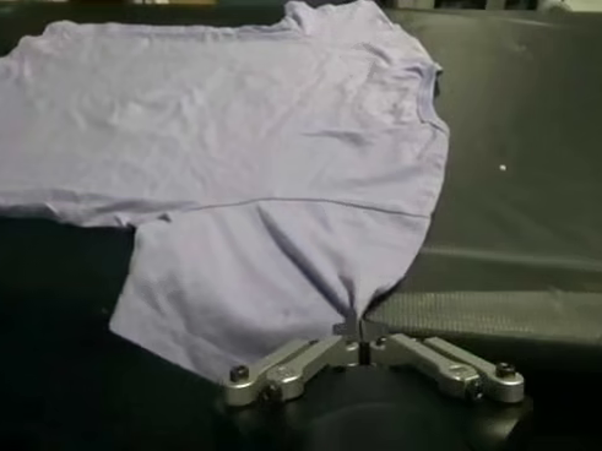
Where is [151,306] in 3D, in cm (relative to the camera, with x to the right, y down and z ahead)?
(-9.0, 5.0, 25.4)

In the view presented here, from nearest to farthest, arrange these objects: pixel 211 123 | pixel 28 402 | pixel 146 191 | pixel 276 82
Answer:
pixel 28 402
pixel 146 191
pixel 211 123
pixel 276 82

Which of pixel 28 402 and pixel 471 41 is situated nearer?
pixel 28 402

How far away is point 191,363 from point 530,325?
0.652ft

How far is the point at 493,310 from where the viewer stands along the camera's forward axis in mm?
231

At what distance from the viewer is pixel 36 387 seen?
0.251 metres

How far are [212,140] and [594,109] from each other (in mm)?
383

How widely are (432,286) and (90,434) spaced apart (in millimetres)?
221

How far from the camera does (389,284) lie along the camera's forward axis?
0.805ft

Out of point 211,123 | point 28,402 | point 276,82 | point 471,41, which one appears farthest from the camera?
point 471,41

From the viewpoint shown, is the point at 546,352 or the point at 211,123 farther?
the point at 211,123

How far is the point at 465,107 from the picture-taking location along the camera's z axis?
1.325 ft

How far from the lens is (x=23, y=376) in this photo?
25.4 cm

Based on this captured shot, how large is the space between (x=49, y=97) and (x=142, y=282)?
33.0 cm

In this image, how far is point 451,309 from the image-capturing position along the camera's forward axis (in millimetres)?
234

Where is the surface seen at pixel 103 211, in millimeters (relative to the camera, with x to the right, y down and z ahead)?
(-151, -11, 324)

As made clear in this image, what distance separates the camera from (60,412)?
24.6 cm

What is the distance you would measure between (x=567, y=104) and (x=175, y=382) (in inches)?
17.25

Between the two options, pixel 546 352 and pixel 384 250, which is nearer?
pixel 546 352

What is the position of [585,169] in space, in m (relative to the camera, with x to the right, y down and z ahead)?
(0.240, -0.047, 0.318)

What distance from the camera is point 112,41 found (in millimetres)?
587

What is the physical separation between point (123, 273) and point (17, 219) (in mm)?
118

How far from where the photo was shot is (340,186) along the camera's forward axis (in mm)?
321
